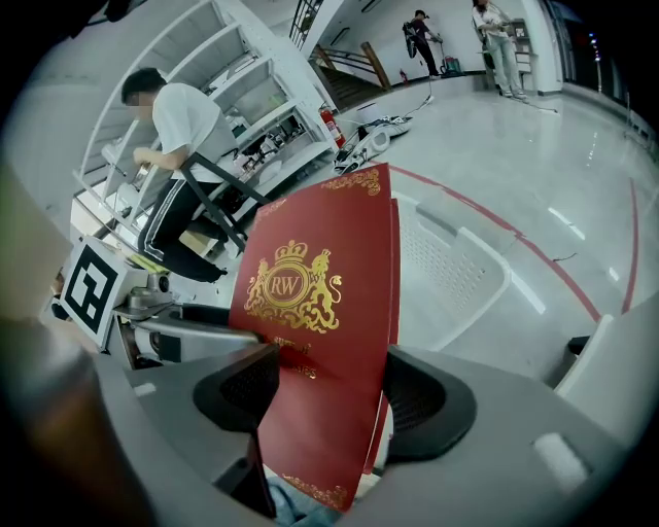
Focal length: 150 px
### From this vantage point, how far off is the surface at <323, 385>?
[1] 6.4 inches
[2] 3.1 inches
2

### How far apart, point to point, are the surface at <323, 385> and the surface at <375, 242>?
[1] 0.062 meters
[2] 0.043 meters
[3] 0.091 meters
3

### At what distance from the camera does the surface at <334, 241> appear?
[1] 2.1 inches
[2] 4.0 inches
2

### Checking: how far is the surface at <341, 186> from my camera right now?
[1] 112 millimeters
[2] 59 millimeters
1

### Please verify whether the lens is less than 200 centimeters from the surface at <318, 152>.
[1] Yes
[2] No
1

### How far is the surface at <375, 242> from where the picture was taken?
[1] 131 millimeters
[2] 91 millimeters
2

